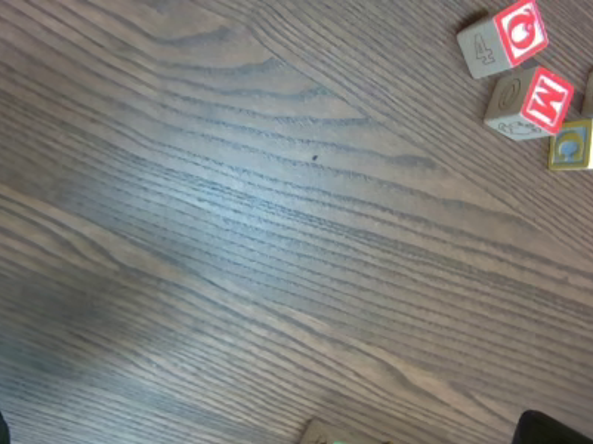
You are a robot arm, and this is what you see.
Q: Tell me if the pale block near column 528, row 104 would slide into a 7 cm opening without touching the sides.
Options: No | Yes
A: Yes
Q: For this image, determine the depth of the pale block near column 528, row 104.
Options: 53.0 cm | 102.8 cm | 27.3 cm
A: 27.3 cm
